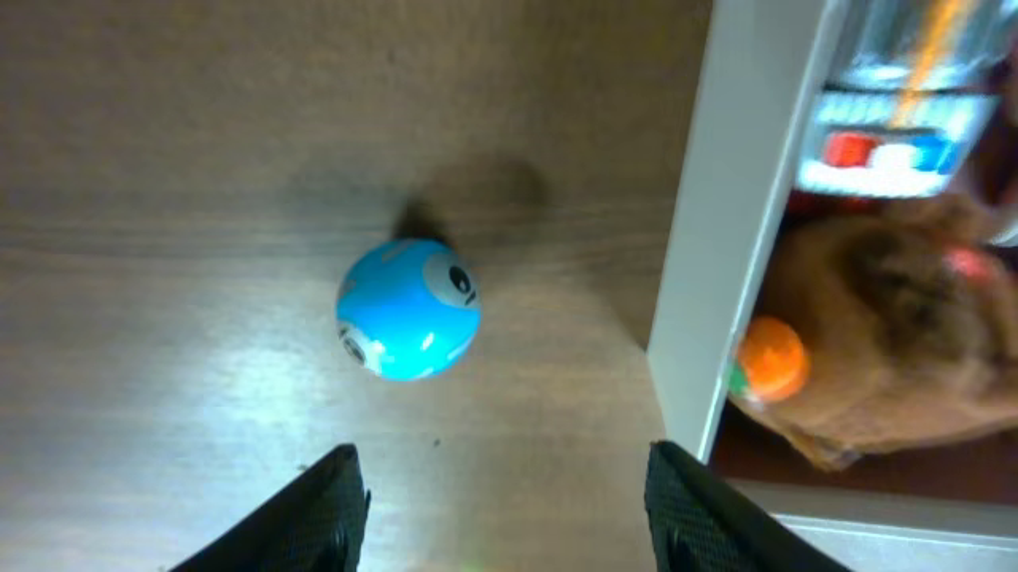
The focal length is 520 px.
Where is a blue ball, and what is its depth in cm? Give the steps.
Pixel: (407, 304)
Edges: (339, 324), (477, 294)
Size in the image = sqrt((477 - 339)^2 + (324 - 294)^2) = 141 px
Real size ≈ 5.5 cm
Depth = focal length * real size / size in the image = 520 * 5.5 / 141 = 20.3 cm
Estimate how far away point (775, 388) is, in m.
0.157
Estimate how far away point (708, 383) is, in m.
0.161
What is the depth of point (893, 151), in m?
0.134
